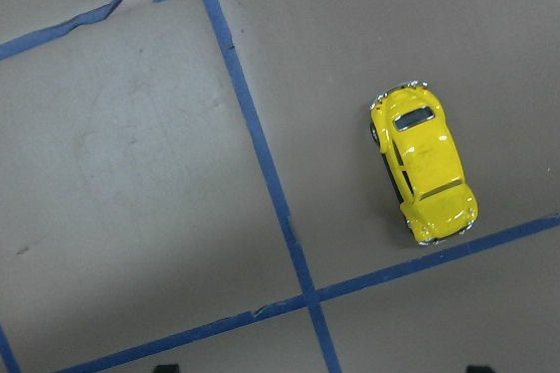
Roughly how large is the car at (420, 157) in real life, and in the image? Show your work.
Actual size ≈ 10.4 cm
Endpoints: (394, 87), (450, 235)
Size in the image = √((450 − 394)² + (235 − 87)²) = 158 px
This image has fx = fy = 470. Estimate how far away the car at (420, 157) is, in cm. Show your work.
Distance from the camera = focal length × actual size ÷ size in the image = 470 × 10.4 ÷ 158 = 30.9 cm
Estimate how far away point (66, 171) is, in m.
0.318
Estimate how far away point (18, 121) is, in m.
0.313
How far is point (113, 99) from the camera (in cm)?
31.0
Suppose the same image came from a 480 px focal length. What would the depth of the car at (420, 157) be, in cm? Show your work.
Distance from the camera = focal length × actual size ÷ size in the image = 480 × 10.4 ÷ 158 = 31.6 cm
